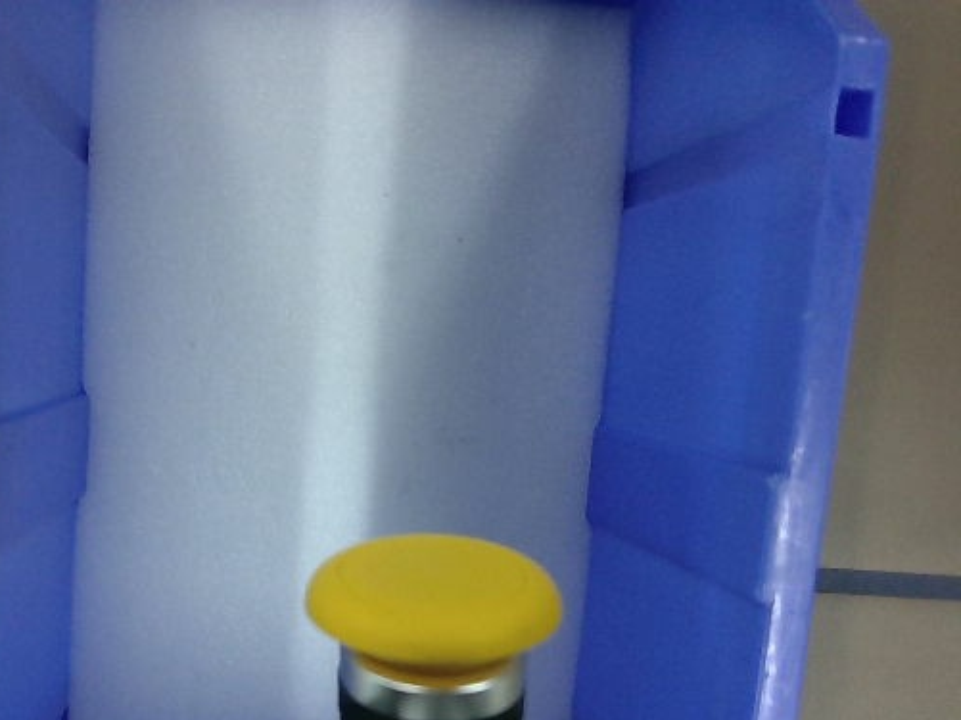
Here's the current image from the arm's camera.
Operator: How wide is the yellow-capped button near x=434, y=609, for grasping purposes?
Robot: 41 mm
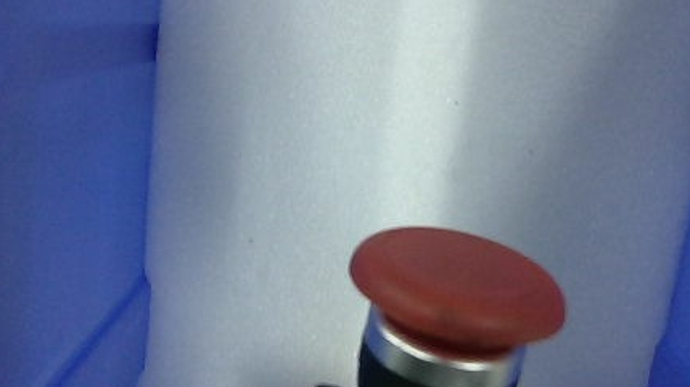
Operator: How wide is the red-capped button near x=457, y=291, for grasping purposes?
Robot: 39 mm
